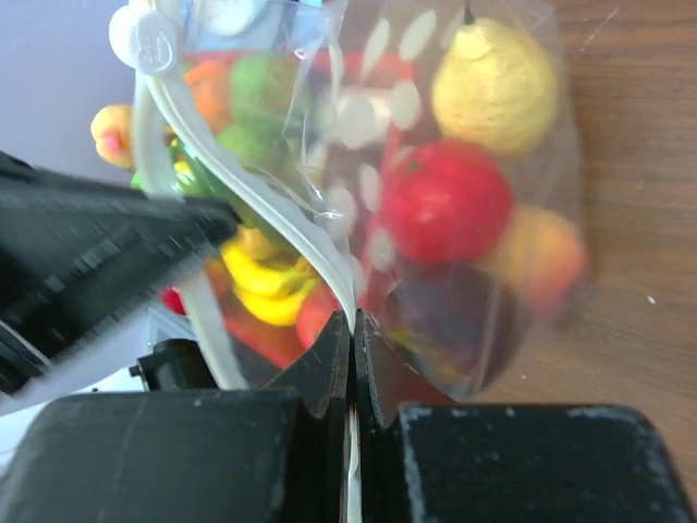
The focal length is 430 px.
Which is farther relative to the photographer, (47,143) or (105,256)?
(47,143)

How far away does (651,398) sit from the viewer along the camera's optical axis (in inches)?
11.55

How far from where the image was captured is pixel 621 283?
301 mm

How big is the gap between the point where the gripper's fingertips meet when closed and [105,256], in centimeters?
9.0

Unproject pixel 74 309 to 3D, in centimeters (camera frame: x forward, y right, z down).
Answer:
(15.2, -10.1, 1.5)

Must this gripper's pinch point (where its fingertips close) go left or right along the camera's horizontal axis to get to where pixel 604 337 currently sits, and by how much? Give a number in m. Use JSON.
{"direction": "right", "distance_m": 0.182}

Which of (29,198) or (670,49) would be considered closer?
(29,198)

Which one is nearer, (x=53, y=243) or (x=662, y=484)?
(x=662, y=484)

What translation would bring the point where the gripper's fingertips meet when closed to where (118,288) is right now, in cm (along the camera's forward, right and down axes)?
(0.5, -8.5, -1.1)

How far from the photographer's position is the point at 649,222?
287 mm

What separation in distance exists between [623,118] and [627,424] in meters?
0.328

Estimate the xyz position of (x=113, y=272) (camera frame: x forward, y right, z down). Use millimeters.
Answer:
(152, -87, 2)

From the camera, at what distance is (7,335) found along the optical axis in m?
0.141

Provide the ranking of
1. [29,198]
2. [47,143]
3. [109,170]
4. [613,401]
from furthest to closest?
[109,170]
[47,143]
[613,401]
[29,198]

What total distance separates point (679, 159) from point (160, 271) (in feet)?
1.030

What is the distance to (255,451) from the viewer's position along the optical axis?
3.1 centimetres

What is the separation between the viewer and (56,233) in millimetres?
144

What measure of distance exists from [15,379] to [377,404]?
0.141 meters

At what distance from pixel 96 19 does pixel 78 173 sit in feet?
0.691

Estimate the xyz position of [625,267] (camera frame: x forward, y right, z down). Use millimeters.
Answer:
(298, 189, -1)

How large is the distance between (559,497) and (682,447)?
343mm

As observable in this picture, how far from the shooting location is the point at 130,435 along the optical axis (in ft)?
0.105

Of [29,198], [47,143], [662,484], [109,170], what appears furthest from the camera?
[109,170]

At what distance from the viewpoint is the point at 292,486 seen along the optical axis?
0.039m

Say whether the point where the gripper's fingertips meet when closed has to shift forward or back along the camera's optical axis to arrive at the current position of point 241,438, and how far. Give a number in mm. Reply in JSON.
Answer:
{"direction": "back", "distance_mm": 117}

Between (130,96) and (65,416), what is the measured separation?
0.729 meters

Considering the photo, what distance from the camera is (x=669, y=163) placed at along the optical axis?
27.9cm
